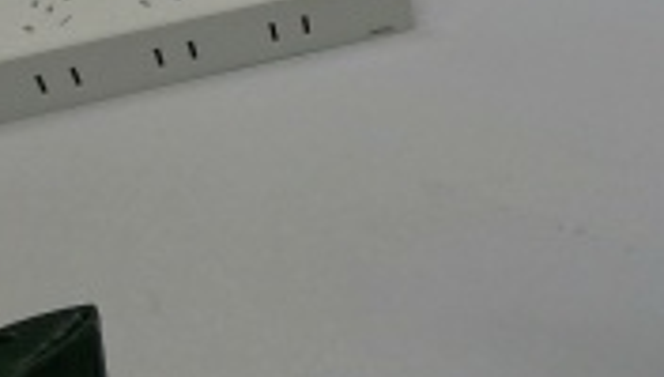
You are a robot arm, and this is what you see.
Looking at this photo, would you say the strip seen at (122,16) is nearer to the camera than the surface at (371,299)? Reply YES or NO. NO
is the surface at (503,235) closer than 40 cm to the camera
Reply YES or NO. YES
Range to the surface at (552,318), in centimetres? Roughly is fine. 20 cm
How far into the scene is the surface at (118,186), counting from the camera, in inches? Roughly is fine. 11 in
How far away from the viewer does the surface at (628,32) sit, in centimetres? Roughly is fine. 30 cm
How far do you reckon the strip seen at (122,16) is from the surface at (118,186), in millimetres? 80 mm
